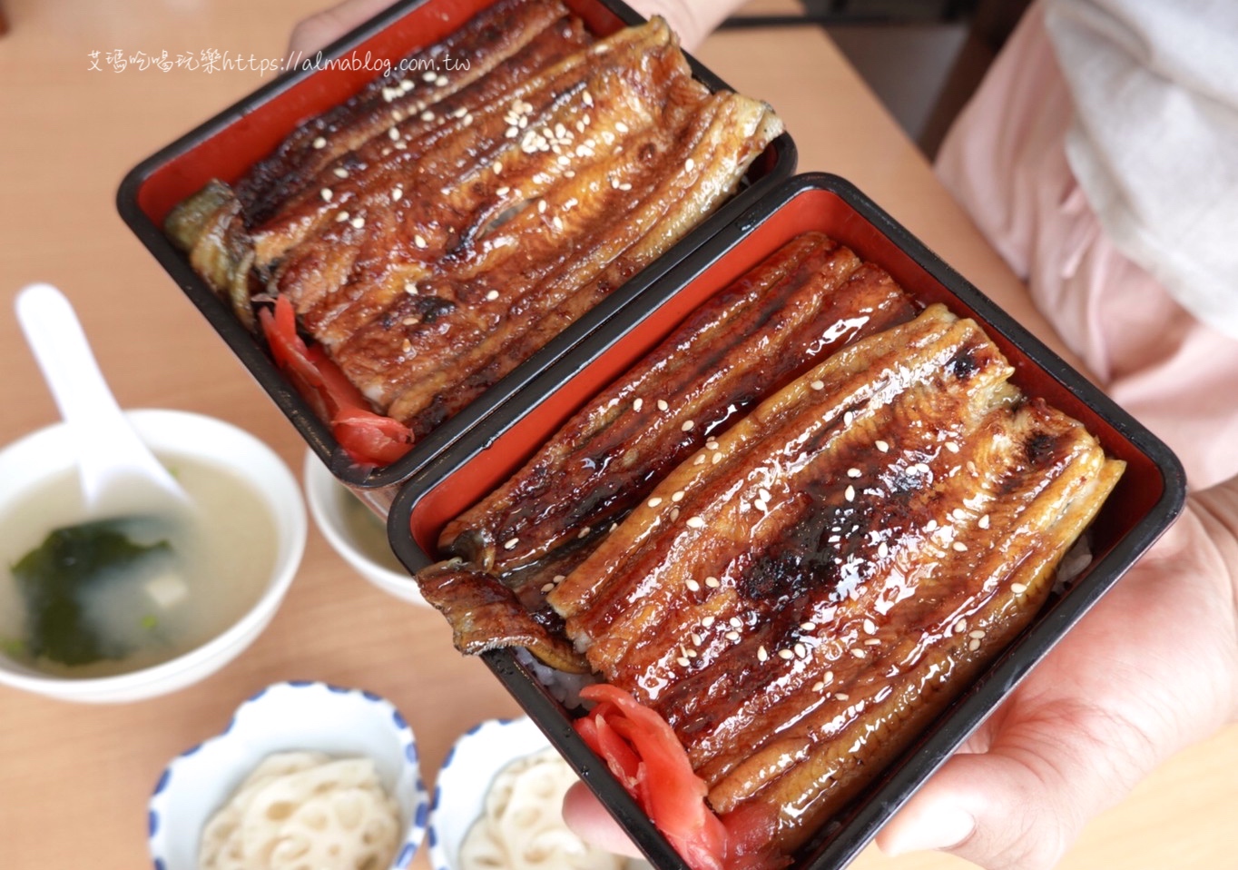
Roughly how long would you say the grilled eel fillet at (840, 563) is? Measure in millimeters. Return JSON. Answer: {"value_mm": 131}
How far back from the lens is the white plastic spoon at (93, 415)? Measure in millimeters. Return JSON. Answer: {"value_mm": 430}
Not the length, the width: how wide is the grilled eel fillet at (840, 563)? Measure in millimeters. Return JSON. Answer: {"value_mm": 92}
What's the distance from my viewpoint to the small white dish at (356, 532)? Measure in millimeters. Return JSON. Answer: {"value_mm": 443}
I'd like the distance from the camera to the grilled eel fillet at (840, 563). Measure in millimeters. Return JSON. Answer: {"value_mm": 332}
